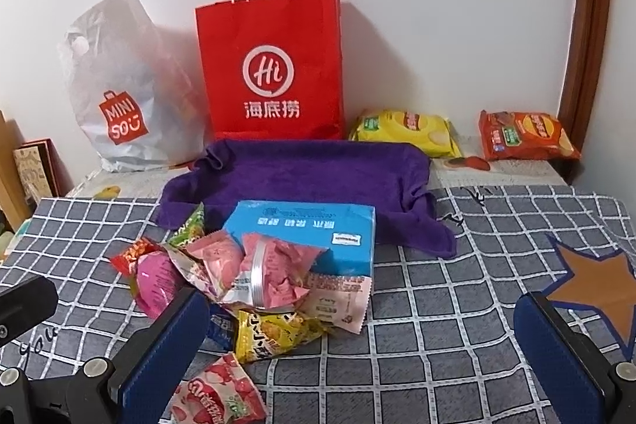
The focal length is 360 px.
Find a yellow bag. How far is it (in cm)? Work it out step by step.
Position in the image: (424, 130)
Edge pixels: (359, 120), (453, 140)
Size in the image = sqrt((453 - 359)^2 + (140 - 120)^2) = 96 px
Real size ≈ 16.6 cm
Depth = focal length * real size / size in the image = 360 * 16.6 / 96 = 62.3 cm
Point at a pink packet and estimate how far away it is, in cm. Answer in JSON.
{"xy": [220, 400], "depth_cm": 22.1}
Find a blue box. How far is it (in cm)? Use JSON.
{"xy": [340, 228], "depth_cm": 34.5}
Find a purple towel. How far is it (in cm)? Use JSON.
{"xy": [382, 175], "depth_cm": 53.3}
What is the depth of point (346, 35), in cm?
59.9
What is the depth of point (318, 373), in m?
0.262
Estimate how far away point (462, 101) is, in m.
0.667
